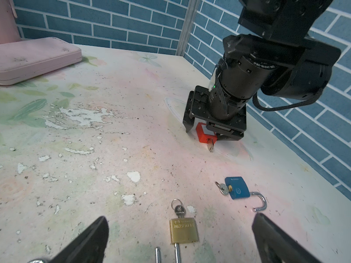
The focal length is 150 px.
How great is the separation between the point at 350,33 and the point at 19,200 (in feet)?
2.219

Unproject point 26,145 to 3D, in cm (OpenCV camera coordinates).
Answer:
(-21.7, 1.9, 22.0)

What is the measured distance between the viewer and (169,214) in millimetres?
209

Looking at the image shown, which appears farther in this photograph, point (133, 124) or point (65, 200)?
point (133, 124)

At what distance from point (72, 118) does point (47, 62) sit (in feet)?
0.518

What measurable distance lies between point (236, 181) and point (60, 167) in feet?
0.933

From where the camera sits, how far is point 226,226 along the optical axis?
222 millimetres

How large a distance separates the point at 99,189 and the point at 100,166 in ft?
0.119

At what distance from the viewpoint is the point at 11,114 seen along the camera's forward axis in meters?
0.248

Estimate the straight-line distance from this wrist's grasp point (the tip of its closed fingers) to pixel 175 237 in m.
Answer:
0.118

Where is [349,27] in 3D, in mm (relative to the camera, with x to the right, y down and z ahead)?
(404, -227, 345)

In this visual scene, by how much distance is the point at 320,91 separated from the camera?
196 mm

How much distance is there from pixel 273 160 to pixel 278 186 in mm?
81

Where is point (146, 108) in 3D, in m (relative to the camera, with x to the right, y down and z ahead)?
(-0.069, -0.052, 0.368)

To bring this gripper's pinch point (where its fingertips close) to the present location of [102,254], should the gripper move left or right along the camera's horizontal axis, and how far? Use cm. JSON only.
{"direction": "left", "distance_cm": 4.4}

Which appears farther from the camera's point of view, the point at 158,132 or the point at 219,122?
the point at 158,132

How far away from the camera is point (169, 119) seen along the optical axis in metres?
0.363

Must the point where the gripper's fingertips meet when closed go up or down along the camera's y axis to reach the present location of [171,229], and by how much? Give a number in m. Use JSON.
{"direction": "down", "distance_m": 0.068}

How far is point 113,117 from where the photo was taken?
31.1 cm

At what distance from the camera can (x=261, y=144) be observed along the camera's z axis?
41.2 centimetres

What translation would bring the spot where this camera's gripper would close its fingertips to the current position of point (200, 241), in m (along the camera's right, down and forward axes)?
(0.033, 0.088, 0.105)

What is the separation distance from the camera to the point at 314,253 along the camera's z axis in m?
0.232

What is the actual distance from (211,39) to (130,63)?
0.365 m

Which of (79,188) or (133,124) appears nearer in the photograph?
(79,188)

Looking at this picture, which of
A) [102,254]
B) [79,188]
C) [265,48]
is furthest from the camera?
[79,188]

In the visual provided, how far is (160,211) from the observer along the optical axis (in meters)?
0.209

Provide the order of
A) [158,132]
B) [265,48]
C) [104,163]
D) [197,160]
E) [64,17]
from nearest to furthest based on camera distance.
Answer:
[265,48] < [104,163] < [197,160] < [158,132] < [64,17]
